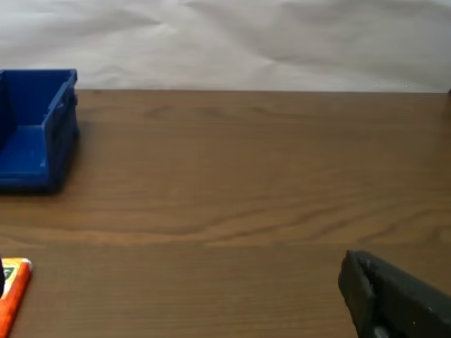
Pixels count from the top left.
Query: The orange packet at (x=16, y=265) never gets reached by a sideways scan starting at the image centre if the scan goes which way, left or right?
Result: Right.
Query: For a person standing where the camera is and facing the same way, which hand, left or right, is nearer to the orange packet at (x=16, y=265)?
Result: Left.
